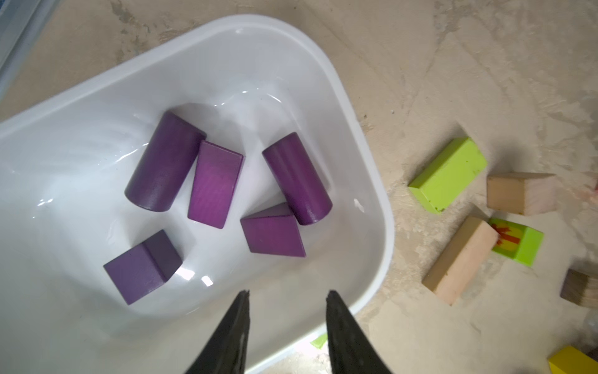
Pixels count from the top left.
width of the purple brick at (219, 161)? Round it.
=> 1 inch
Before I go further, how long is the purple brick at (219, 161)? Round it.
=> 2 inches
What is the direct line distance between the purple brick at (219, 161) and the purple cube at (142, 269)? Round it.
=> 3 inches
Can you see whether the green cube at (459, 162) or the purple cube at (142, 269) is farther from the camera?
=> the green cube
